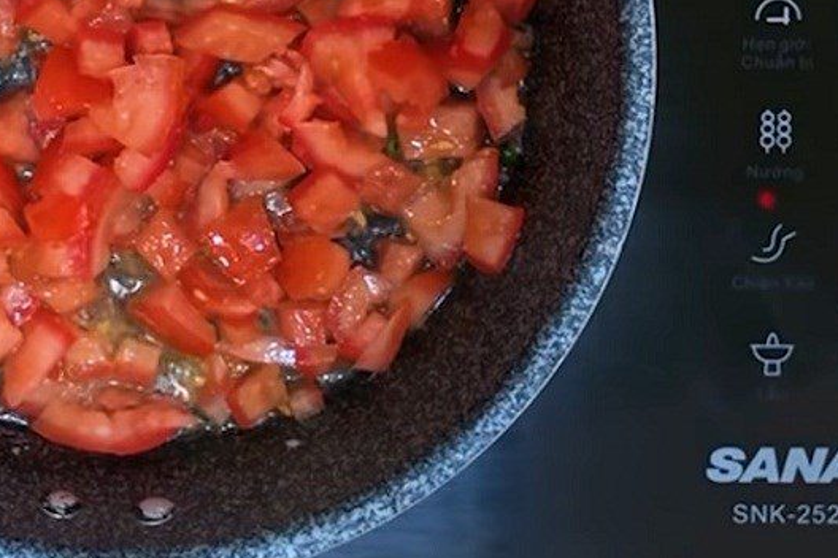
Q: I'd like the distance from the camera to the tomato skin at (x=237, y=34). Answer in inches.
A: The camera is 15.1 in from the tomato skin at (x=237, y=34).
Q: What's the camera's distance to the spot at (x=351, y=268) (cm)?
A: The depth is 39.5 cm.
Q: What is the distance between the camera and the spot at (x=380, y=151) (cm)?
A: Estimated at 39.0 cm.
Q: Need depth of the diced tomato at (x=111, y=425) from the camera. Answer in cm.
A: Close to 39.4 cm.
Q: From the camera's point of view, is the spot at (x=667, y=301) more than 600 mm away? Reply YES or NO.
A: NO.
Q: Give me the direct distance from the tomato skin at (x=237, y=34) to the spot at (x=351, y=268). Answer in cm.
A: About 4.7 cm apart.
